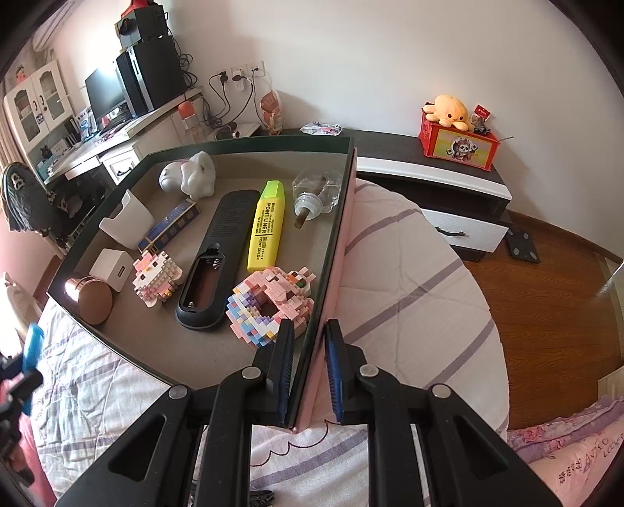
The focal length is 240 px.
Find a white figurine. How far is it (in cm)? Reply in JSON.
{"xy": [198, 171], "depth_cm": 22.2}
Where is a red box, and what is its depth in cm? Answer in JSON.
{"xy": [468, 148], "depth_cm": 73.5}
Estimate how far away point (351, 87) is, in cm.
84.9
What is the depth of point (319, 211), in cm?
20.4
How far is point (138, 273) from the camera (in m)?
0.172
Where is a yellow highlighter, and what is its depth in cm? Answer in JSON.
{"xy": [269, 210], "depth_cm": 20.9}
